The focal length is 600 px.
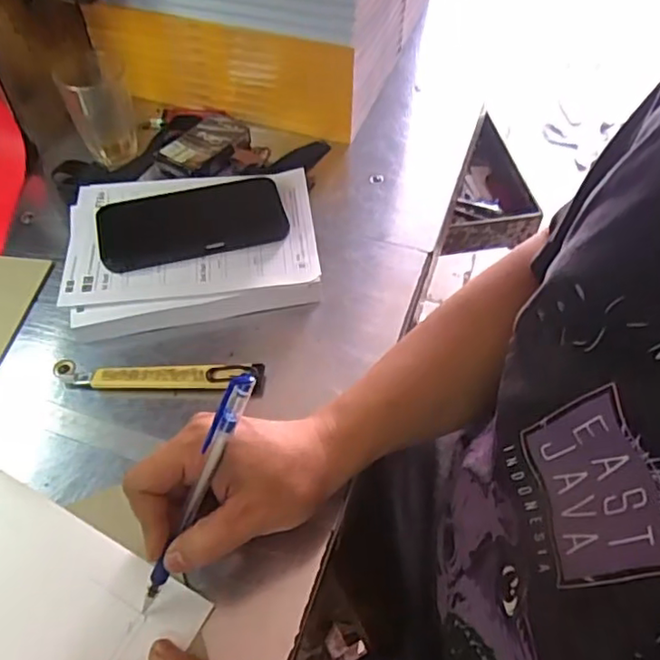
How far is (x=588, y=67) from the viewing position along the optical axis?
1905mm

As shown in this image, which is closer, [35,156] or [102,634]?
[102,634]

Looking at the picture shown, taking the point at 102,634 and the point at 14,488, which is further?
the point at 14,488

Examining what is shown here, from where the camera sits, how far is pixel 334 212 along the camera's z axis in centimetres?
58.9

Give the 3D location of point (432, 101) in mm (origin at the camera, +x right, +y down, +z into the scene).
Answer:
(312, -693, 1825)

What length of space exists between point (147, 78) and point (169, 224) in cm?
24.4

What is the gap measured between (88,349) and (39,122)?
29.6cm

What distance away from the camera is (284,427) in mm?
390

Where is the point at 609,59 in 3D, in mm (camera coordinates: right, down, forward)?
(891, -863, 1920)

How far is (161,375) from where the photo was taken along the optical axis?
466 mm

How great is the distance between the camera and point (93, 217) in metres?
0.549

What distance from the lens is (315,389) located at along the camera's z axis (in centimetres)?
47.8

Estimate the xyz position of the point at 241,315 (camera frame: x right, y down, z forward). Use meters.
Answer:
(-0.075, -0.013, 0.514)

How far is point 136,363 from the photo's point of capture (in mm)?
483

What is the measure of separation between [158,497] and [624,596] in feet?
0.795

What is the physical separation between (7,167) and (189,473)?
42.4 cm

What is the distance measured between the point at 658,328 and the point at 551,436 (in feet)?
0.229

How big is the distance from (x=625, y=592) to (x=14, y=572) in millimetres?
356

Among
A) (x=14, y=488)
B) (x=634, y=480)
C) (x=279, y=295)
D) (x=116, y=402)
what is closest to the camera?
(x=634, y=480)

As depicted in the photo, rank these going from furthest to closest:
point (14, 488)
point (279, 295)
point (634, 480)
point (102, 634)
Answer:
point (279, 295) → point (14, 488) → point (102, 634) → point (634, 480)

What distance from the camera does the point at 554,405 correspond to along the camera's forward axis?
24.9 cm

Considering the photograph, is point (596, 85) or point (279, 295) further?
point (596, 85)

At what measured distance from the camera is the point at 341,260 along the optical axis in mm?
553
